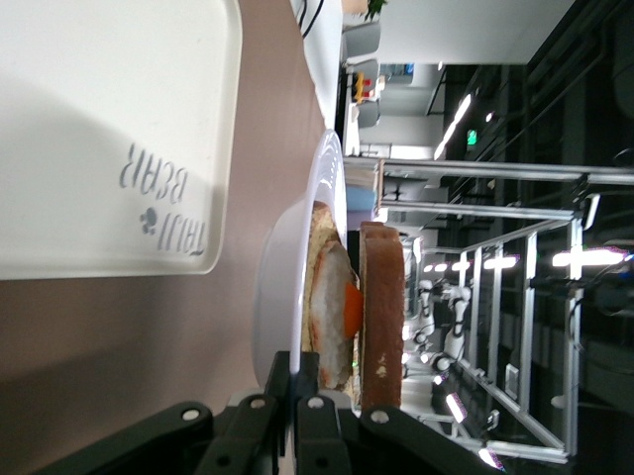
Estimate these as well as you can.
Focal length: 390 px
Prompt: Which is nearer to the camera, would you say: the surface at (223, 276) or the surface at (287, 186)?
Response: Looking at the surface at (223, 276) and the surface at (287, 186), what sits nearer the lens is the surface at (223, 276).

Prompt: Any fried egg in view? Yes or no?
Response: Yes.

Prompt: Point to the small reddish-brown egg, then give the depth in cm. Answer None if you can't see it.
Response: None

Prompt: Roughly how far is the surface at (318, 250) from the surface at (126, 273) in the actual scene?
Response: The surface at (318, 250) and the surface at (126, 273) are 12 cm apart.

